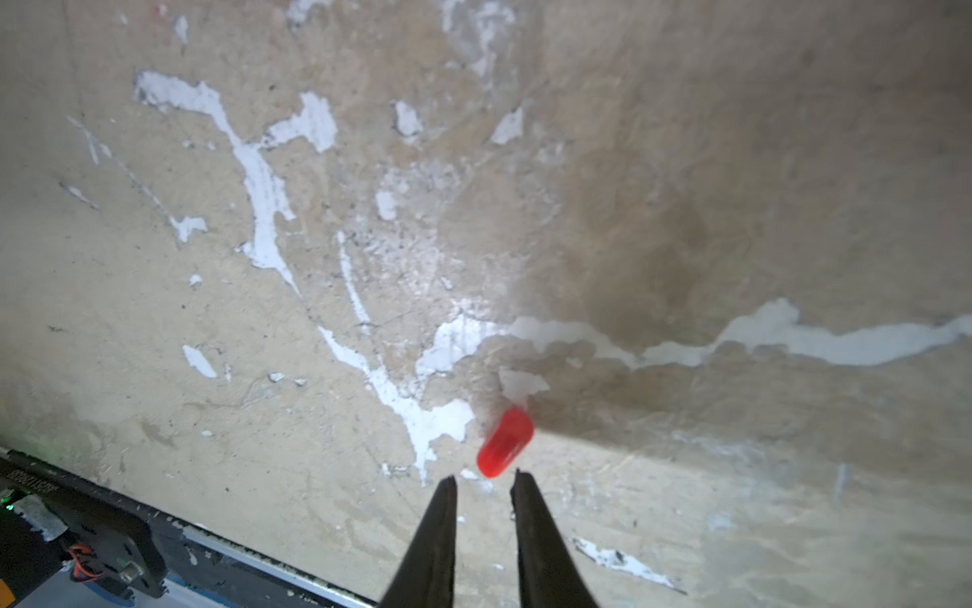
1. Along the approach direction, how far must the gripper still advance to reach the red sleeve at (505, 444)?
0.016 m more.
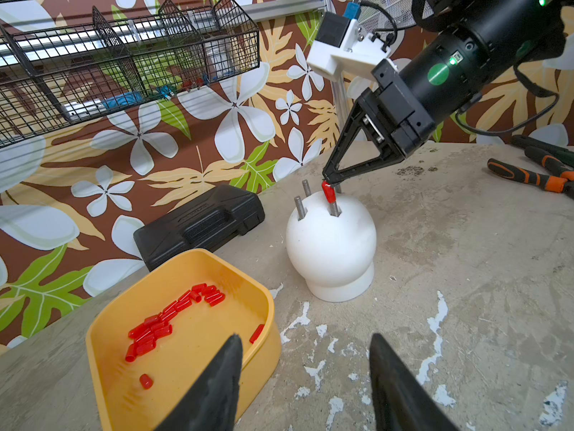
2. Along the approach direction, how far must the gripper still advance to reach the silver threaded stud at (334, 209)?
0.184 m more.
